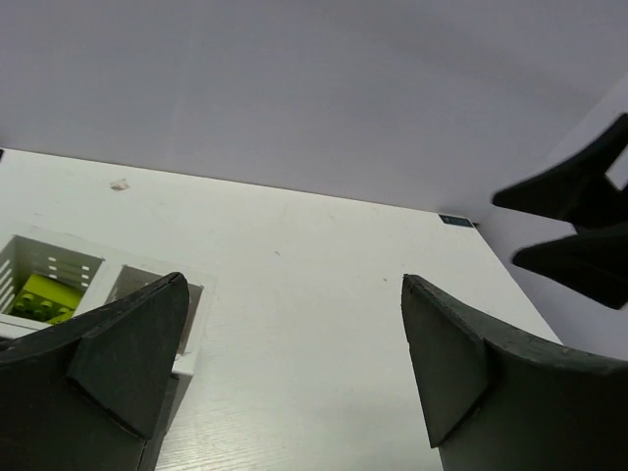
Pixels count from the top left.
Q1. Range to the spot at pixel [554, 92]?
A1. Roughly 77 cm.

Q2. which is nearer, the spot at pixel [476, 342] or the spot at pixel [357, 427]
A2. The spot at pixel [476, 342].

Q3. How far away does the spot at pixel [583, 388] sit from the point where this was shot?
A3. Roughly 5 cm.

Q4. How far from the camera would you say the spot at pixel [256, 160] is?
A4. Roughly 70 cm.

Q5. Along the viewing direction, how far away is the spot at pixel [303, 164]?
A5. Roughly 73 cm.

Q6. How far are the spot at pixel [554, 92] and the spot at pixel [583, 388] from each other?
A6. Roughly 91 cm.

